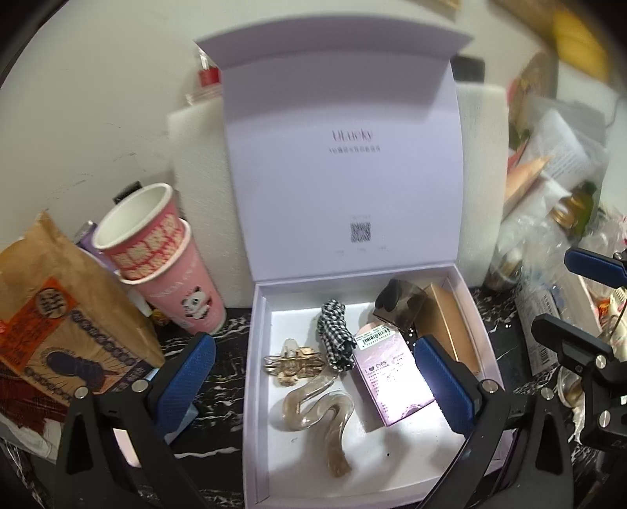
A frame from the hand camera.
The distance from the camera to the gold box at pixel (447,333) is 18.9 centimetres.
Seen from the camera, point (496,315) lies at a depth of 24.6 centimetres.
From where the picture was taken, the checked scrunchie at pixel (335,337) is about 18.9 centimetres away.
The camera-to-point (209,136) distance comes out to 18.6 centimetres.
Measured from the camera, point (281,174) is 20.1 centimetres away.
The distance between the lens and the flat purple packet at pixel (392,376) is 18.7 centimetres.
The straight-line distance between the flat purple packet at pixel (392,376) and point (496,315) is 18.6 centimetres.
